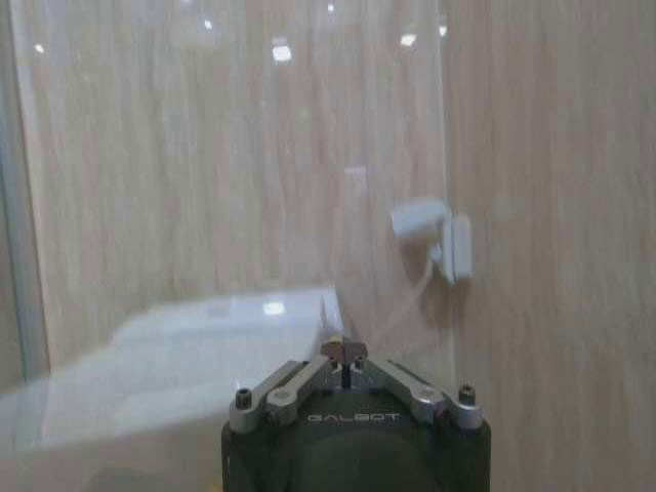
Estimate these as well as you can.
In this image, is the point at (282,97) over 70 inches away from the camera? Yes or no? Answer: no
In this image, is the point at (113,92) over 10 inches away from the camera? Yes or no? Answer: yes
In this image, is the point at (306,203) over 20 inches away from the camera? Yes or no? Answer: yes
